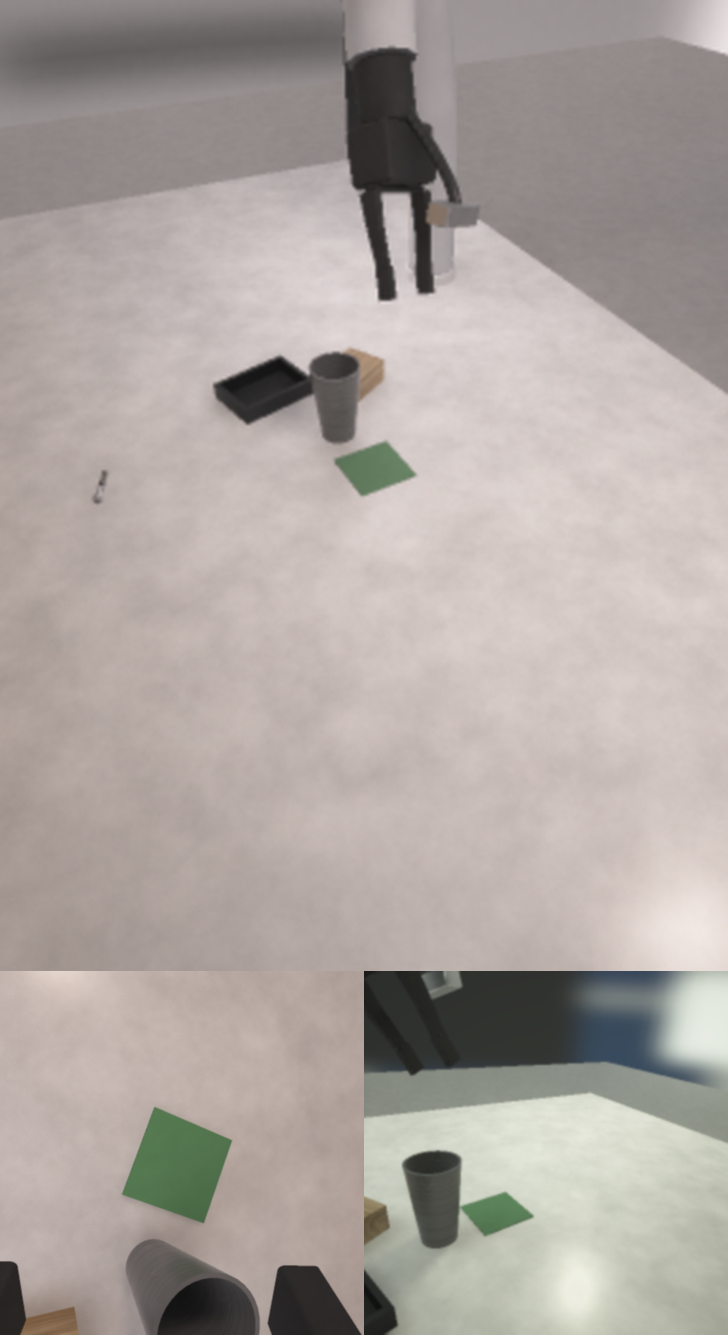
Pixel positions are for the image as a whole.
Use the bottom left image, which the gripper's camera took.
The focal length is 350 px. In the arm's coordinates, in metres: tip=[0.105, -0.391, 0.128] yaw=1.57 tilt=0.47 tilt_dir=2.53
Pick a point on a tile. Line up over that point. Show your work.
Tile: at (178, 1165)
Spot straight below the gripper: (78, 1191)
Gap right in the picture ≈ 0.085 m
Gap up in the picture ≈ 0.020 m
Picture right, in the arm's axes = (cos(yaw), sin(yaw)) = (cos(1.57), sin(1.57)) = (0.001, 1.000)
Picture up, in the arm's axes = (-sin(yaw), cos(yaw)) = (-1.000, 0.001)
Move = gap right * picture right + gap up * picture up = 0.085 * (0.001, 1.000) + 0.020 * (-1.000, 0.001) = (-0.020, 0.085) m
Goal = tip + move = (0.105, -0.391) + (-0.020, 0.085) = (0.085, -0.306) m
Length of the move = sqrt((-0.020)^2 + 0.085^2) = 0.087 m
Lined up already (within 0.02 m)? 0.087 >= 0.02, so no
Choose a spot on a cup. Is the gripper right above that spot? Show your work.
Cup: at (194, 1303)
Spot straight below the gripper: (78, 1191)
Gap right in the picture ≈ 0.082 m
Gap up in the picture ≈ -0.080 m
Picture right, in the arm's axes = (cos(yaw), sin(yaw)) = (cos(1.57), sin(1.57)) = (0.001, 1.000)
Picture up, in the arm's axes = (-sin(yaw), cos(yaw)) = (-1.000, 0.001)
Move = gap right * picture right + gap up * picture up = 0.082 * (0.001, 1.000) + (-0.080) * (-1.000, 0.001) = (0.080, 0.082) m
Goal = tip + move = (0.105, -0.391) + (0.080, 0.082) = (0.185, -0.309) m
Length of the move = sqrt(0.080^2 + 0.082^2) = 0.115 m
Lined up (within 0.02 m)? 0.115 >= 0.02, so no
